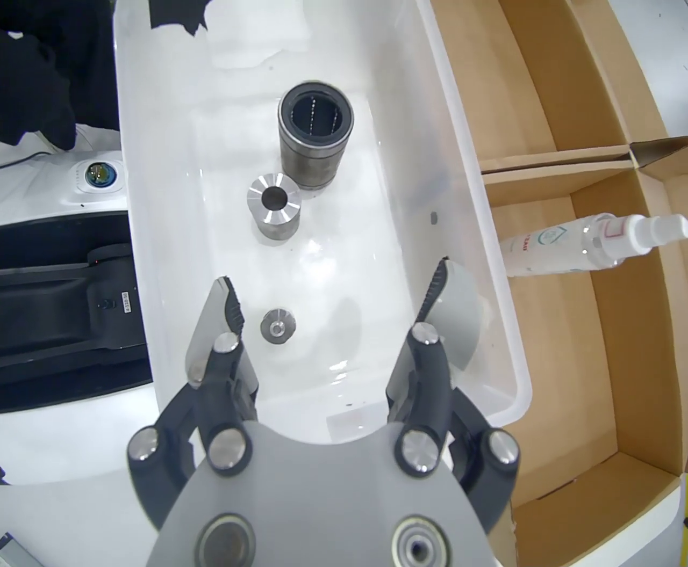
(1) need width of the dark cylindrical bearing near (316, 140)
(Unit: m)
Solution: 0.048 metres
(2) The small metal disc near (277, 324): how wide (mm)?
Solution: 25 millimetres
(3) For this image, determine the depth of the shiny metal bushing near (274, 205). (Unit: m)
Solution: 0.192 metres
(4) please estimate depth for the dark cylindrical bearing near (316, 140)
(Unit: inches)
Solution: 6.6 inches
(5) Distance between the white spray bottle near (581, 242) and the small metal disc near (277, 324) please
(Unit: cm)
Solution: 22.1 centimetres
